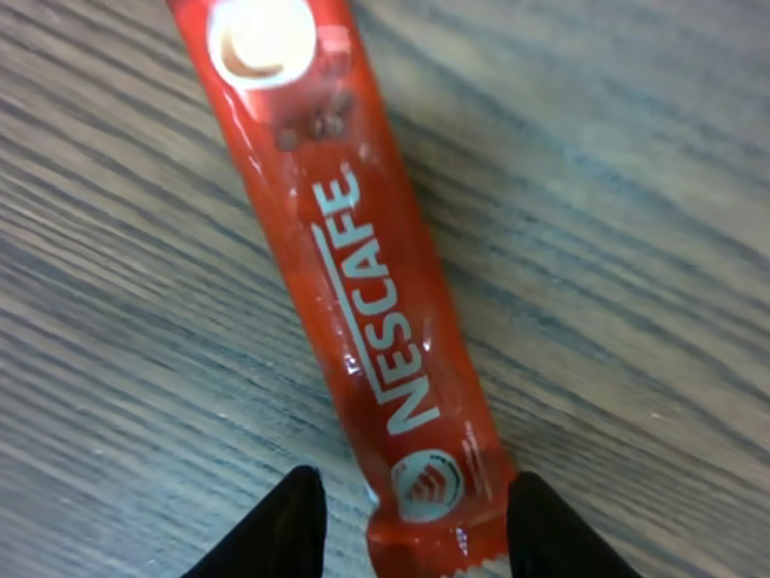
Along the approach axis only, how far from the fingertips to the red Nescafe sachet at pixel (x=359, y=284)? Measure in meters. Close to 0.013 meters.
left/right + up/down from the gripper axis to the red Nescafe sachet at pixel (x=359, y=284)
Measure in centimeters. Move the gripper 1.0 centimeters left and 3.5 centimeters up.
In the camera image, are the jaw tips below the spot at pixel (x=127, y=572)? No.
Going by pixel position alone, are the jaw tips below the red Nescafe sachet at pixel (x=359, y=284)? Yes.
